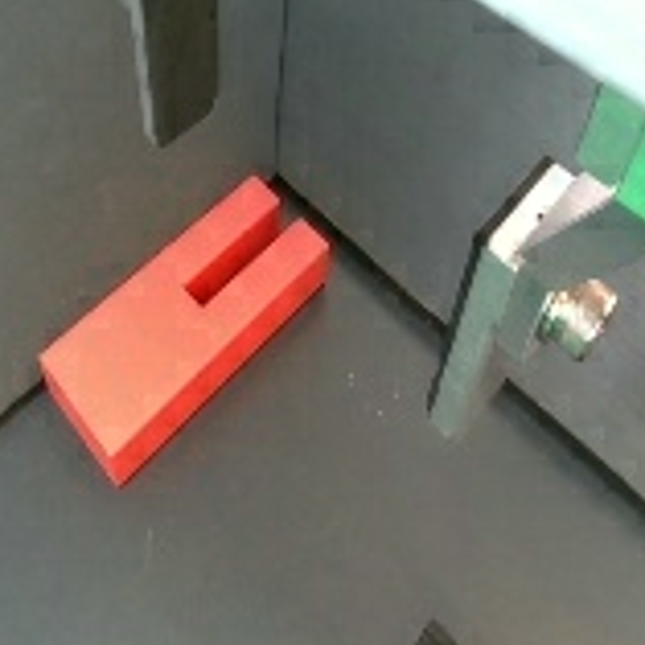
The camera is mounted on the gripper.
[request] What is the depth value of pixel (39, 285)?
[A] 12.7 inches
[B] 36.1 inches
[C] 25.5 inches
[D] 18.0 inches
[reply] [A] 12.7 inches
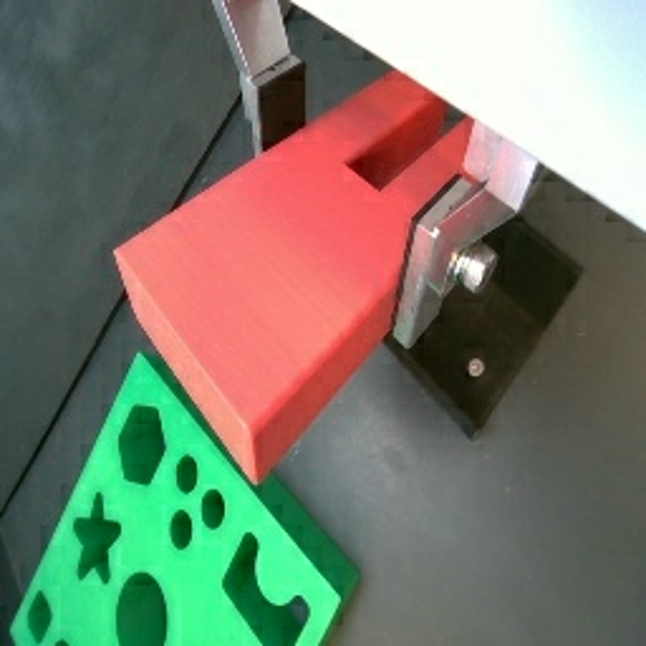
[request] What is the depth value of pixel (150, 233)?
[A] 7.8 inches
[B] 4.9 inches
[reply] [B] 4.9 inches
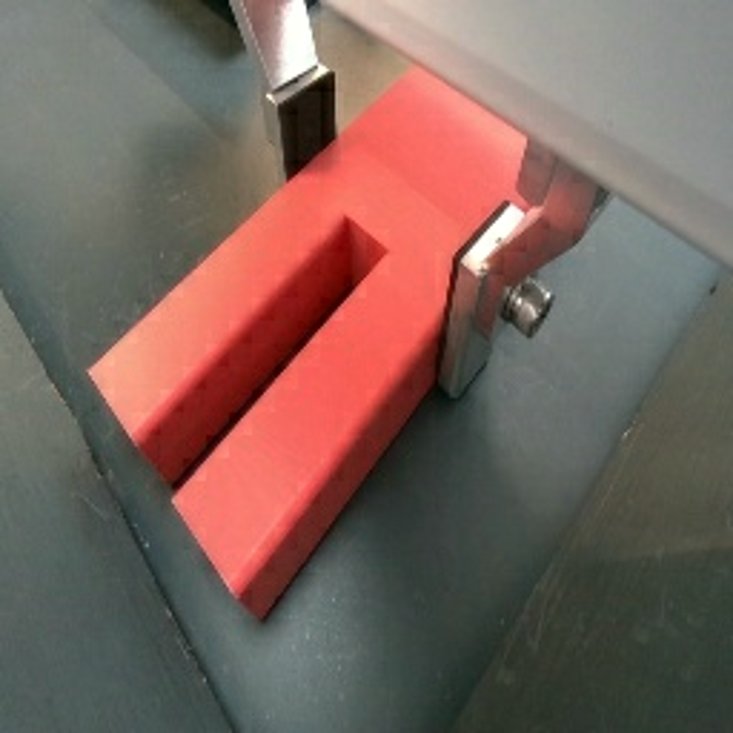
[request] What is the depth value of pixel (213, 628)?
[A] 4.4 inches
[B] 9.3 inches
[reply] [A] 4.4 inches
